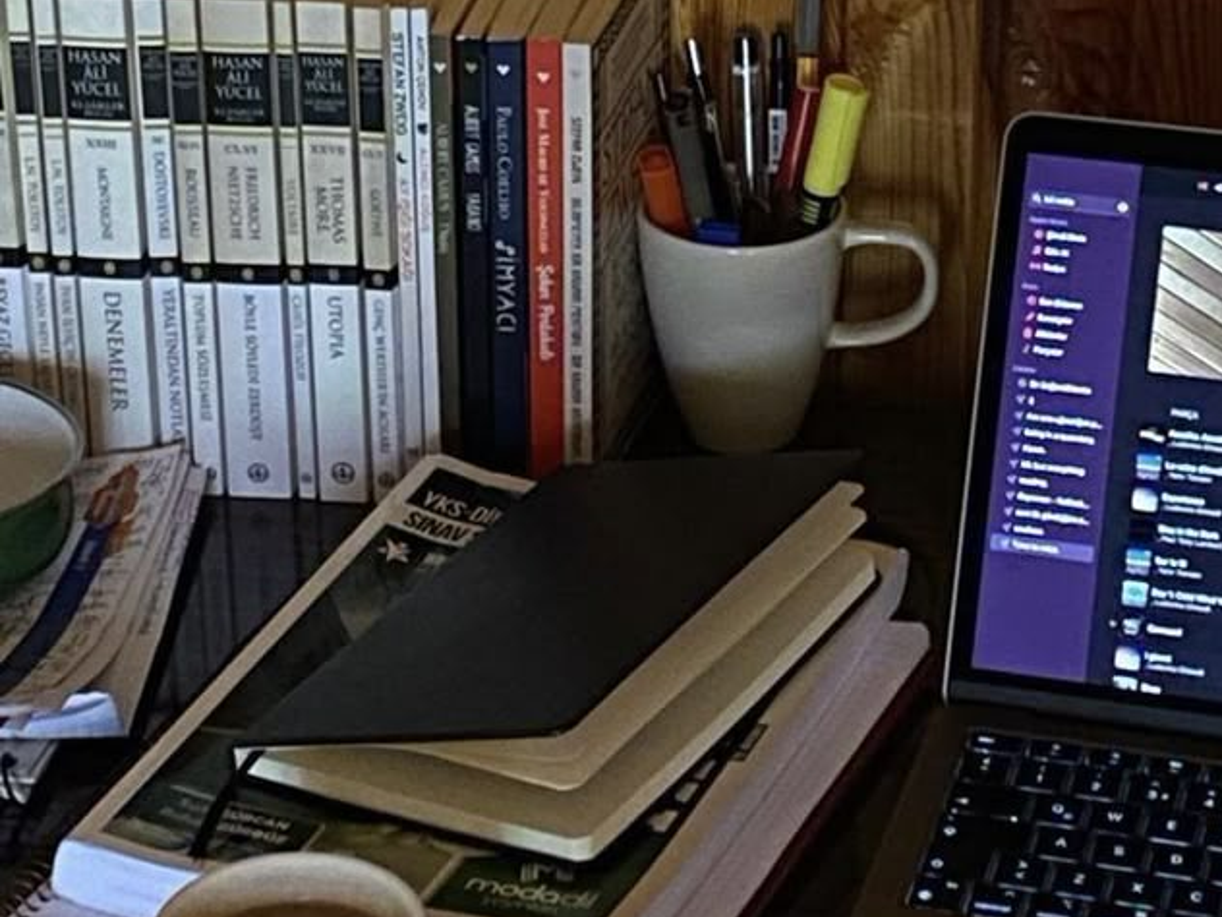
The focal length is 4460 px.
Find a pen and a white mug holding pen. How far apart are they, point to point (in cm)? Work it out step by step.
Pen: pixel (710, 134), depth: about 179.6 cm
White mug holding pen: pixel (770, 295), depth: about 177.7 cm
Offset in the image plane: about 6.9 cm
Depth offset = 179.6 - 177.7 = 1.9 cm
Total distance = sqrt(offset in the image plane^2 + depth offset^2) = sqrt(6.9^2 + 1.9^2) = 7.2 cm
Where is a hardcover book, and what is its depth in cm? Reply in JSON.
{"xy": [109, 215], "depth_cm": 176.5}
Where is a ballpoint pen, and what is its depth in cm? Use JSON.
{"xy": [749, 113], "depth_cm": 183.0}
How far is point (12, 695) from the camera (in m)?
1.623
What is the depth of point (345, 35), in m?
1.728
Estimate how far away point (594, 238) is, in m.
1.750
